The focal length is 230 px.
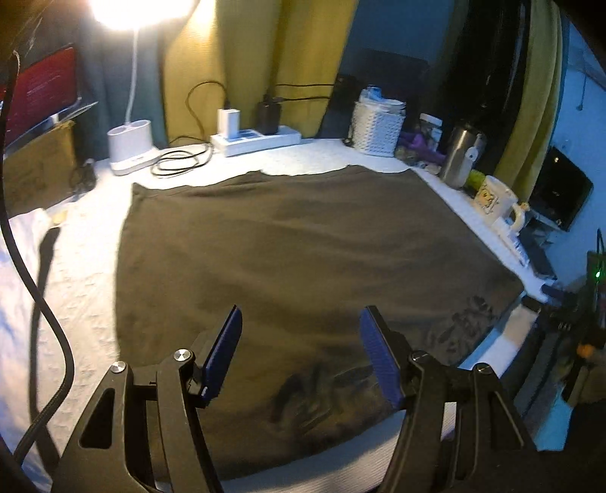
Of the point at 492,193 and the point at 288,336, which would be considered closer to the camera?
the point at 288,336

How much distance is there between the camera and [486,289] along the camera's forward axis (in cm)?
24.2

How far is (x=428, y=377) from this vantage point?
0.199ft

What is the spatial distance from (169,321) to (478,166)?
0.87 meters

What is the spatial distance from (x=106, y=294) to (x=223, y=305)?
0.430ft

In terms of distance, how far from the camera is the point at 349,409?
13.3cm

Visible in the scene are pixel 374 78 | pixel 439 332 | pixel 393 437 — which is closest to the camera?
pixel 393 437

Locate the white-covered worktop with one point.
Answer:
(87, 288)

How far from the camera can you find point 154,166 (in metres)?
0.34

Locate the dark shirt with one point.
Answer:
(303, 258)

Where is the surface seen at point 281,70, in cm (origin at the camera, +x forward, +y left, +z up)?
(37.9, 4.1, 37.7)

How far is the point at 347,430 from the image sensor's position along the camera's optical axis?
0.12 meters

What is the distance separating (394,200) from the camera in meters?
0.35

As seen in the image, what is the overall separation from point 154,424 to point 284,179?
0.34 meters

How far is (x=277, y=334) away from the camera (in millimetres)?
165

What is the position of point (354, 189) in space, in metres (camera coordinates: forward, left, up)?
(0.350, -0.084, 0.096)

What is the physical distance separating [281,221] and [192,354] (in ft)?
0.67

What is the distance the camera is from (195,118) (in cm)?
38.2

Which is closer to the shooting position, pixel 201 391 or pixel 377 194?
pixel 201 391
